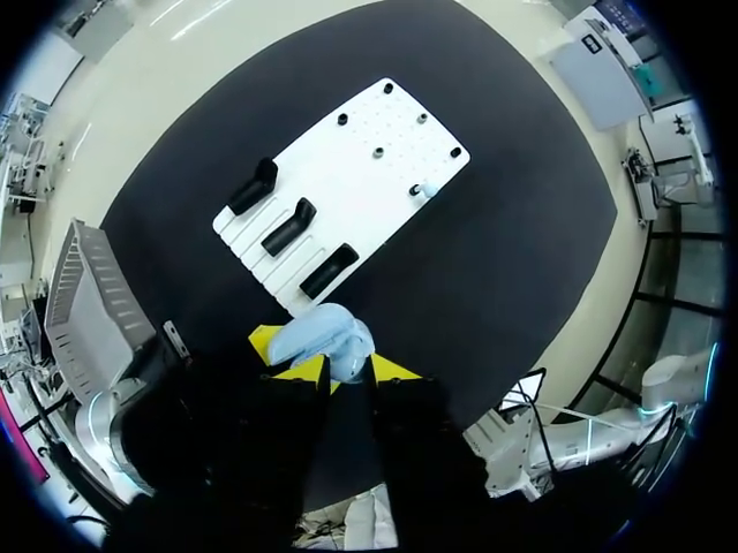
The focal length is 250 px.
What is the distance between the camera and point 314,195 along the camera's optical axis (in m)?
0.26

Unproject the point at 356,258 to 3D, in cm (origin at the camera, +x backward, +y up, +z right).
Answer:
(-23.3, 1.0, 0.1)

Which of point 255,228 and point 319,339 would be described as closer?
point 319,339

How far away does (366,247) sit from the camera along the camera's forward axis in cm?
26.8

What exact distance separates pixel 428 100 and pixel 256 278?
0.32 m

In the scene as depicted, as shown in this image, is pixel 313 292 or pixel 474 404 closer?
pixel 313 292

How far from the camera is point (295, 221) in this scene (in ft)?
0.79

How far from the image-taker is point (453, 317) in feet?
0.94

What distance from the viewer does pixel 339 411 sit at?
28.5cm

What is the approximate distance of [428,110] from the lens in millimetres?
265

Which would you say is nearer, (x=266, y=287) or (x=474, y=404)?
(x=266, y=287)

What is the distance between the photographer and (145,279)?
25.4 centimetres

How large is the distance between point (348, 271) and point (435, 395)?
0.652 ft

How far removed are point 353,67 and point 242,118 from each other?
0.548ft

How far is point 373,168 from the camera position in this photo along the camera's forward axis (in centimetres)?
26.2

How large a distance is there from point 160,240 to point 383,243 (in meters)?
0.30

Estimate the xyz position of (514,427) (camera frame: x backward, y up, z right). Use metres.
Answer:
(-0.375, -0.360, 0.361)

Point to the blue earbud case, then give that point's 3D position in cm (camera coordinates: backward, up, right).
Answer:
(329, 334), at (-10.7, -2.9, -1.2)
